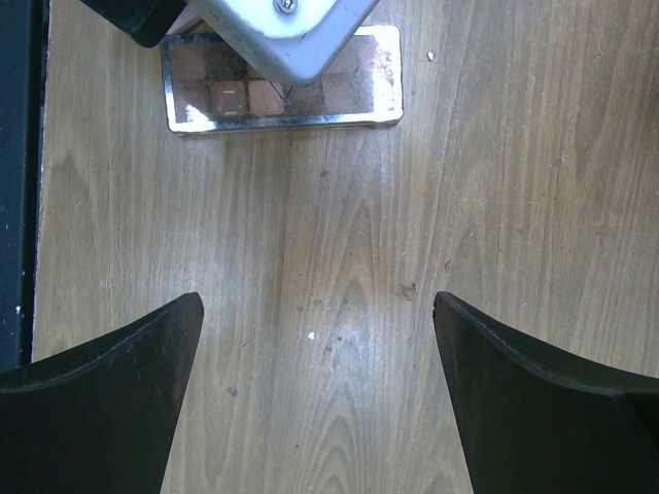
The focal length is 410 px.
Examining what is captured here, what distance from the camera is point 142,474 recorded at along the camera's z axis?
103mm

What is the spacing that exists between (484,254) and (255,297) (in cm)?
14.0

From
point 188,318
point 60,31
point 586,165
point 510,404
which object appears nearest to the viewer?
point 510,404

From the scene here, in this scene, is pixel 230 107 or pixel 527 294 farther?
pixel 527 294

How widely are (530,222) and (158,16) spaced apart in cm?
21.9

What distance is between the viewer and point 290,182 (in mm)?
235

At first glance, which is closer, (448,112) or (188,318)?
(188,318)

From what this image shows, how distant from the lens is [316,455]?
0.825ft

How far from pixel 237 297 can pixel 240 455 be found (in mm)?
100

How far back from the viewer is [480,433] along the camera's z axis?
10.3cm

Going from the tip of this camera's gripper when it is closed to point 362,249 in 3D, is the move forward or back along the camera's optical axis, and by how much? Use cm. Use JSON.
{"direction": "forward", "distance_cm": 9.2}

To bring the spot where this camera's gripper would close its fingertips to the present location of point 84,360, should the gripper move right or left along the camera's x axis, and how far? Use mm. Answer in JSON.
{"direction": "left", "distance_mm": 48}

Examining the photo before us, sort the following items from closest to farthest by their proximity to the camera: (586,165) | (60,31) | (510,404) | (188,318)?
1. (510,404)
2. (188,318)
3. (60,31)
4. (586,165)

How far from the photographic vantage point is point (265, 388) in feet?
0.806

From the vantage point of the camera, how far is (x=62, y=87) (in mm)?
223

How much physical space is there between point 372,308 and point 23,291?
20.6 cm

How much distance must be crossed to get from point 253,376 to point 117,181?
0.455 ft

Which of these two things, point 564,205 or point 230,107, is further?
point 564,205

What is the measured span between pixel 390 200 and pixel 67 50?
0.654 ft

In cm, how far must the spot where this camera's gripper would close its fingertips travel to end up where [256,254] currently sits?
9.8

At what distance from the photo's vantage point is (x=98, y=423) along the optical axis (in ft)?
0.275

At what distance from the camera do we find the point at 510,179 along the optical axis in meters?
0.241

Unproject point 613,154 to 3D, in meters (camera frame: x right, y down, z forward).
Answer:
(0.171, -0.057, 0.243)

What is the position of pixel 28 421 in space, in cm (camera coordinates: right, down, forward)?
(-5.0, 2.8, 6.5)

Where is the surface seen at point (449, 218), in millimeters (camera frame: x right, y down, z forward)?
(70, -18, 242)

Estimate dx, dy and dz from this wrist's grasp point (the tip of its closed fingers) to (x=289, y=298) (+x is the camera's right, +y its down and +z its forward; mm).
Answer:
(-19, 10, 92)

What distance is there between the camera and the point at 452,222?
0.794 ft
